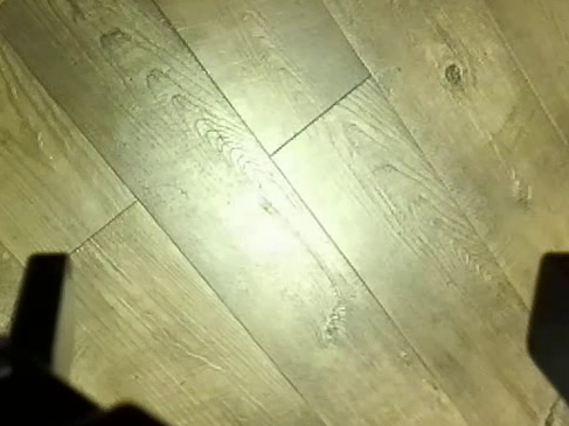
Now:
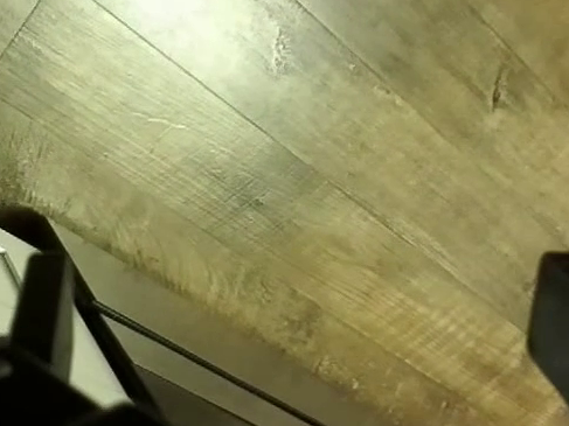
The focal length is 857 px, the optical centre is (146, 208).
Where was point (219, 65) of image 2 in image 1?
[269, 320]
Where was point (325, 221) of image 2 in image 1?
out of view
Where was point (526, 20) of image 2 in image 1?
out of view
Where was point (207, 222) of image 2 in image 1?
out of view
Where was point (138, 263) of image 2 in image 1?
out of view
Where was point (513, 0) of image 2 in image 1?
out of view
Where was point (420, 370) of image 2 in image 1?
out of view
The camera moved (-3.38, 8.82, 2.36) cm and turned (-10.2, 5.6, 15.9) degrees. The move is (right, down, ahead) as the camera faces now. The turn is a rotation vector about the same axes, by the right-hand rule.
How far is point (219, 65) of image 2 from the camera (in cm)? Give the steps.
Match in image 1: (269, 320)
Lens distortion: small
Corrected for the turn = (269, 320) rotated by (10.2, -5.6, -15.9) degrees = (190, 142)
Parallax in y = 142 - 65 = 77 px
Pixels from centre = 142 - 208 = -66 px
Depth = (focal length · move down - pixels from centre · move ahead) / parallax = (857 · 8.82 - (-66) · 2.36) / 77 = (7558.74 - (-155.76)) / 77 = 7714.5 / 77 = 100.2 cm
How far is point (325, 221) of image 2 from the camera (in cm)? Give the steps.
Match in image 1: out of view, so can't triangulate
Estimated depth ≈ 115.5 cm
